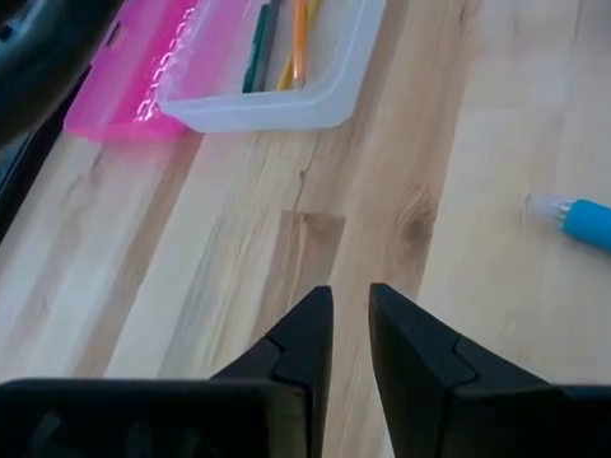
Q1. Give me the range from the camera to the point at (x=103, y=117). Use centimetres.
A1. 36.0

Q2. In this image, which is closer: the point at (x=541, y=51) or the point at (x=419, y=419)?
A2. point at (x=419, y=419)

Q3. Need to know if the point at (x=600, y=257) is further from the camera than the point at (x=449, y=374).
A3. Yes

